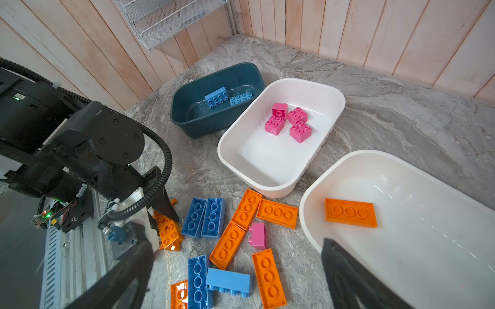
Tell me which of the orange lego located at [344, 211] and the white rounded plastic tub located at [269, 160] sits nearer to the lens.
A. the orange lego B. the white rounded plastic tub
A
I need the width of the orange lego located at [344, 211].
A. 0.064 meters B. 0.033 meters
B
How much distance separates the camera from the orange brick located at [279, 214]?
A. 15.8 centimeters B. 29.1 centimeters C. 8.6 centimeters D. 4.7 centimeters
B
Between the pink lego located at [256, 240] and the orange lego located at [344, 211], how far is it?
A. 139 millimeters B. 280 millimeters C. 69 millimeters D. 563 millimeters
A
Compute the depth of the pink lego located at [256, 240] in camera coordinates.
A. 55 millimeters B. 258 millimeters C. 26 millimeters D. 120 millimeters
B
